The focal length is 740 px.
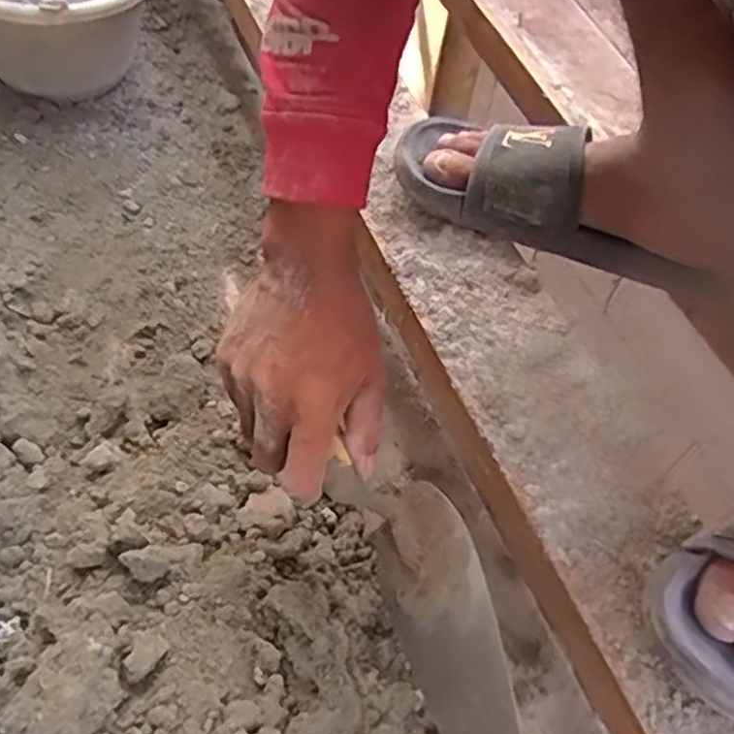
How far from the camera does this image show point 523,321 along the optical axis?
1.685ft

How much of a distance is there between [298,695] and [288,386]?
0.189m

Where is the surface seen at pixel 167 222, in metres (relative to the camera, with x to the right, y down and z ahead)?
(-0.200, -0.144, 0.725)

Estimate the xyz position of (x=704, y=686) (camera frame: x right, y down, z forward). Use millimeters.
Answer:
(161, 153, 361)

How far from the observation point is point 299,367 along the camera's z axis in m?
0.407

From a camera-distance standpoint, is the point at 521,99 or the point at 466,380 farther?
the point at 521,99

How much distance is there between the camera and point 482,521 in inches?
24.68

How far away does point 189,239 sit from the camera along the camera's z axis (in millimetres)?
720

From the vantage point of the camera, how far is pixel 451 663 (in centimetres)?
38.8

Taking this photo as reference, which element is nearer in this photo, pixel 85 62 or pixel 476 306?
pixel 476 306

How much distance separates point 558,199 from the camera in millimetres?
540

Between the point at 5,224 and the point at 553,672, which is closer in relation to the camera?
the point at 553,672

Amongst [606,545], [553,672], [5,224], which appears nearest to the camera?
[606,545]

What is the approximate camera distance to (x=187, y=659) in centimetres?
41.7

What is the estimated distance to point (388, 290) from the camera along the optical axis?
54.1 centimetres

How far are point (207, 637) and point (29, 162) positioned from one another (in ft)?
1.732

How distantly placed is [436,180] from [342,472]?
244 millimetres

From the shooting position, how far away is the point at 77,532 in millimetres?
480

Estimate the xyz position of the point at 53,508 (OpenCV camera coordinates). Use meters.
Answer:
(-0.216, 0.097, 0.494)

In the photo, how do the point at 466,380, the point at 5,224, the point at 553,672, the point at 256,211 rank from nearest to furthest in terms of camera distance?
the point at 466,380 < the point at 553,672 < the point at 5,224 < the point at 256,211

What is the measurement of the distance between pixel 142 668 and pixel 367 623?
6.48 inches

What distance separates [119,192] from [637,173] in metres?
0.487

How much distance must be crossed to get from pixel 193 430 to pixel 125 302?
15.8 cm
